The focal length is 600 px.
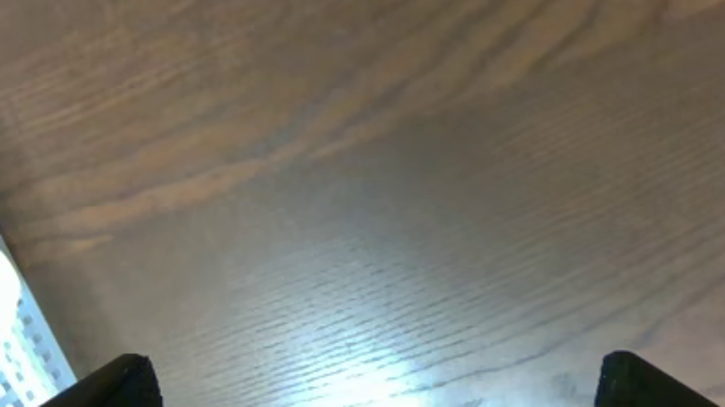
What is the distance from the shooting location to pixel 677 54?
0.333 meters

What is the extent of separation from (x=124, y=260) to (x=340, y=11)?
0.701 ft

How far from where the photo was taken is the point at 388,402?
392 millimetres

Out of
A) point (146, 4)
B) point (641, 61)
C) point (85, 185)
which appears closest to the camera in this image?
point (641, 61)

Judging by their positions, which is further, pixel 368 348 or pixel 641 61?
pixel 368 348

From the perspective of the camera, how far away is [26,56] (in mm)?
380

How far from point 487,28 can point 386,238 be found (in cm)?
13.9

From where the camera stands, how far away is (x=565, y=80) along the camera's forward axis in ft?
1.124

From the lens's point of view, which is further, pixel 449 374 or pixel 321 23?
pixel 449 374

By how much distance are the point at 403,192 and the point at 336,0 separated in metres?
0.121

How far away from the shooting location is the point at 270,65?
36.2 cm

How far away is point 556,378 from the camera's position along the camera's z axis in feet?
1.231

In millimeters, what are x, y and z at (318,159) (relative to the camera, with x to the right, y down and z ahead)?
(-27, -27, 369)

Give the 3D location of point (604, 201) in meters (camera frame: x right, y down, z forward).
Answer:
(0.143, -0.001, 0.352)

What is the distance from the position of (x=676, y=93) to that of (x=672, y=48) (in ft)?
0.082

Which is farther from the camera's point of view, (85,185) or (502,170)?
(85,185)

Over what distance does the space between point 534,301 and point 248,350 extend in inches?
7.33

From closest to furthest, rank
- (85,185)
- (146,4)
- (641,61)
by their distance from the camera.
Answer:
(641,61) → (146,4) → (85,185)

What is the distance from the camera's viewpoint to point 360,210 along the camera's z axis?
0.371 meters

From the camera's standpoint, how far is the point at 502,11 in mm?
340

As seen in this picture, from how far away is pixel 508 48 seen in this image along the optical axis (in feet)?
1.126

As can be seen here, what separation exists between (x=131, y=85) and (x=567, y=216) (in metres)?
0.280

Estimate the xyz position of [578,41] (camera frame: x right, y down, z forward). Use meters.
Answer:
(0.124, -0.093, 0.338)
